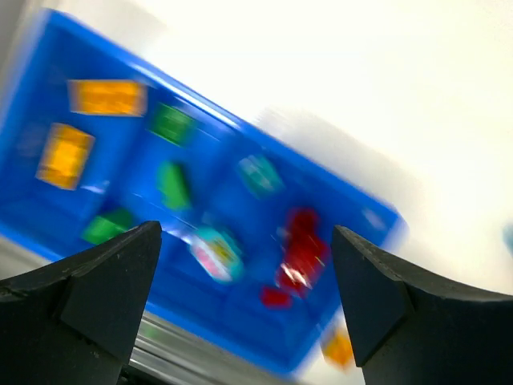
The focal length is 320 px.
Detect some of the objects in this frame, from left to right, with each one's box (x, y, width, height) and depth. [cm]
- blue plastic tray: [0, 11, 399, 364], 32.1 cm
- orange block: [36, 124, 58, 66], 32.3 cm
- orange block: [68, 79, 79, 37], 31.0 cm
- green block: [83, 209, 50, 36], 31.5 cm
- green block: [151, 103, 42, 42], 32.1 cm
- green block: [158, 163, 32, 47], 31.9 cm
- teal oval object: [189, 226, 55, 57], 33.3 cm
- red object: [261, 286, 32, 23], 36.4 cm
- red object: [277, 209, 52, 88], 32.1 cm

